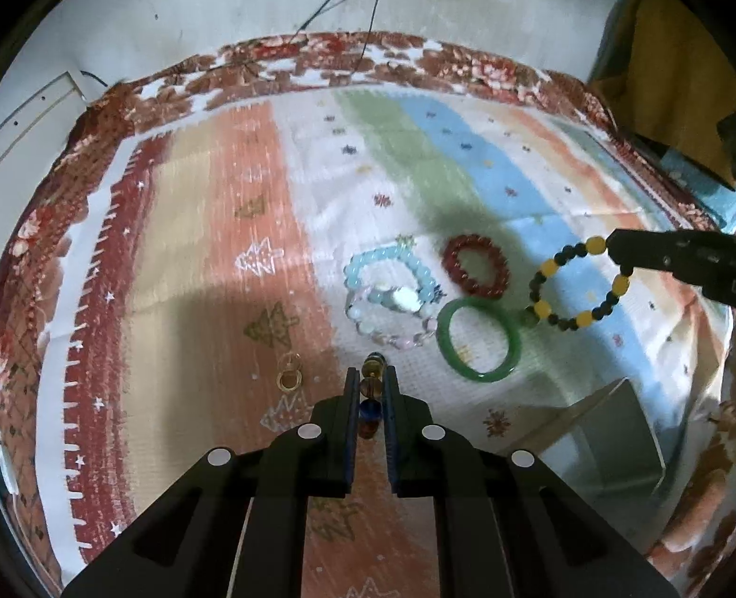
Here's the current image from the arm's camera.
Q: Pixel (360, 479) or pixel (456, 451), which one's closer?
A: pixel (456, 451)
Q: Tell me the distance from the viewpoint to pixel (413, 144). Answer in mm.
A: approx. 372 mm
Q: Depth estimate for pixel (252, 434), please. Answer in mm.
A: approx. 161 mm
